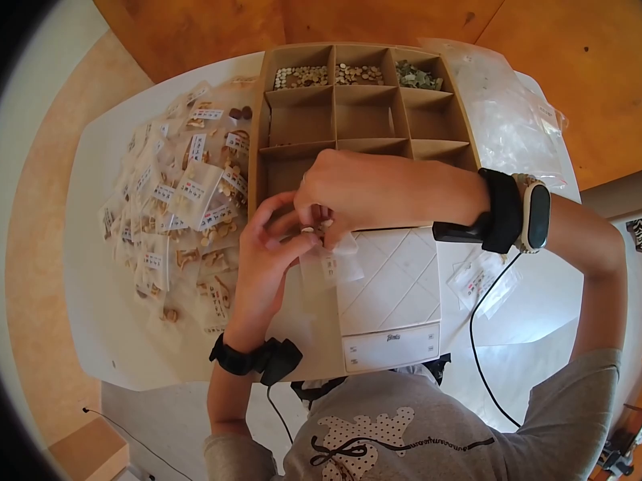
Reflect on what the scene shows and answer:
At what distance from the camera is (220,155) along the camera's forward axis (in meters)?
0.276

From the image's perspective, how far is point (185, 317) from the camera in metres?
0.303

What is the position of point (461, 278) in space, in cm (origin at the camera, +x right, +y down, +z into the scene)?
(19.7, 5.5, 30.6)

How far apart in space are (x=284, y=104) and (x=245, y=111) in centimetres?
6.0

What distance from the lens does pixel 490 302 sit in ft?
0.989

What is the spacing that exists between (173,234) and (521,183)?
1.150 feet

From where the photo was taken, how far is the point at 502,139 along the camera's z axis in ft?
0.947

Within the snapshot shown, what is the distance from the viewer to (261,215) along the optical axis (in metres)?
0.244

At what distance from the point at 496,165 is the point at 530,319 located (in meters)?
0.278

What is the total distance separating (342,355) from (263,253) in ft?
0.547

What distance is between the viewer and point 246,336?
0.216 m

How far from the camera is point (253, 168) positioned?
0.893 feet

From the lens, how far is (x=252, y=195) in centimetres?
26.9

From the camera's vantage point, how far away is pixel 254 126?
0.277 metres

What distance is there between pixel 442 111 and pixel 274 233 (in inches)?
12.29

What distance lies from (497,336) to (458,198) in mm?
310

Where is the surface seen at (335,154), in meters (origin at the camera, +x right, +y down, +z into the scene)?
(0.009, -0.062, 0.170)

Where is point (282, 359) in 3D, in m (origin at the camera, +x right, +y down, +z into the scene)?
(-0.045, 0.129, 0.245)
